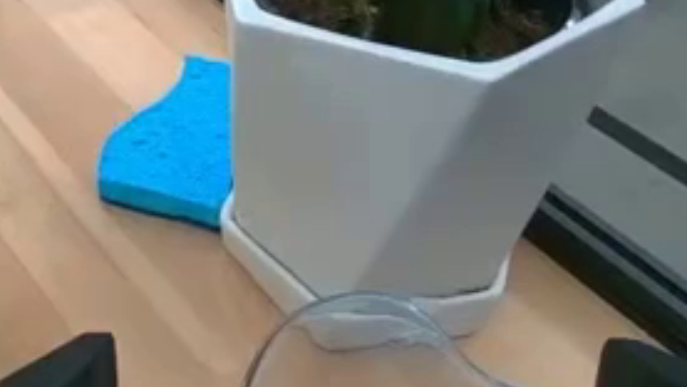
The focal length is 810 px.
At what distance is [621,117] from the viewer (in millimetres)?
1888

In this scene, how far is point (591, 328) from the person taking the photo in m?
0.343

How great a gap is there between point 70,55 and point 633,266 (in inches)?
12.01

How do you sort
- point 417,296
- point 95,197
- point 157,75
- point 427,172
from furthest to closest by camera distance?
point 157,75, point 95,197, point 417,296, point 427,172

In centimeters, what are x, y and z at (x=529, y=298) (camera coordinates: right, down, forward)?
(7.9, 4.6, 35.1)

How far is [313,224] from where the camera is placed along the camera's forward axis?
11.40 inches

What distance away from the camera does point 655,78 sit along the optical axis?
6.628ft

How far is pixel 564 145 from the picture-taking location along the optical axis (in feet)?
0.917

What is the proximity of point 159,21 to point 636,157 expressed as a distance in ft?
4.957

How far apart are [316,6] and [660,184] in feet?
5.310

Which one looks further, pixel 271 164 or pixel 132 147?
pixel 132 147

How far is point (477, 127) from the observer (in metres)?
0.237

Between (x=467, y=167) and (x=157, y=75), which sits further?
(x=157, y=75)

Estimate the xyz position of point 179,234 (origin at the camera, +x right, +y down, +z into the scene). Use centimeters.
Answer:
(-7.3, 1.8, 35.4)

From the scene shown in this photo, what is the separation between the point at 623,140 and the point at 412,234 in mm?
1670

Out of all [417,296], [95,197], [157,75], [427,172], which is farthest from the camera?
[157,75]

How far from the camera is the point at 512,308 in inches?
13.64

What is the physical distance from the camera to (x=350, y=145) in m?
0.255

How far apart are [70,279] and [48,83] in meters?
0.137

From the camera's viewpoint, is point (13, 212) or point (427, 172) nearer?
point (427, 172)

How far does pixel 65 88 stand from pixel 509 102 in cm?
26.7

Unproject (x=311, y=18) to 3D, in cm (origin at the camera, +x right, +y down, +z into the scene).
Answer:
(-1.1, -5.6, 26.6)

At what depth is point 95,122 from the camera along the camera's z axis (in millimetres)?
402
